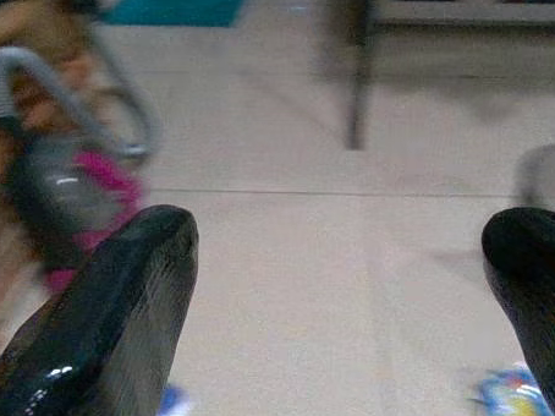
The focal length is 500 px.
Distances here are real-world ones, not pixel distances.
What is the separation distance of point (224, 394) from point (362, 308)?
0.284m

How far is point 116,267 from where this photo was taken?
0.236 ft

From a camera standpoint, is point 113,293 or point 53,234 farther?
point 53,234

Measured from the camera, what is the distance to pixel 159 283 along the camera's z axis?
7.8 cm

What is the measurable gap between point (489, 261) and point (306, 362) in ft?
2.613

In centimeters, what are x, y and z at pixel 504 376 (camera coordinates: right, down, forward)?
(37.5, 27.7, 80.5)

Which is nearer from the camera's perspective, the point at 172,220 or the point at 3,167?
the point at 172,220

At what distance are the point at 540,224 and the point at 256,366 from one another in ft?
2.692

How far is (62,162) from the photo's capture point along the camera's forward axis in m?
0.876

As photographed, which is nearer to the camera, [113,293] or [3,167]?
[113,293]

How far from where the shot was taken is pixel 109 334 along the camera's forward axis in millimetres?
63

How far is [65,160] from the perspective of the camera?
0.878 metres

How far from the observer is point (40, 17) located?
95.6 centimetres

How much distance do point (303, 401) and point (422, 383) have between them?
0.197m

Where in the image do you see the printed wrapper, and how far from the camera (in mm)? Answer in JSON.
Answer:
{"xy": [517, 415], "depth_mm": 745}

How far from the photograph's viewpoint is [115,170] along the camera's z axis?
938mm

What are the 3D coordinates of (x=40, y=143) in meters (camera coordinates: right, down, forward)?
(-0.412, -0.114, 0.878)

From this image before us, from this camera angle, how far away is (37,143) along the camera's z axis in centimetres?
87.7
